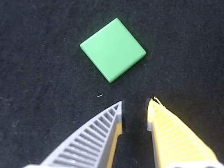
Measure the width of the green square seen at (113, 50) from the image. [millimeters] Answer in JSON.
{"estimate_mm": 34}
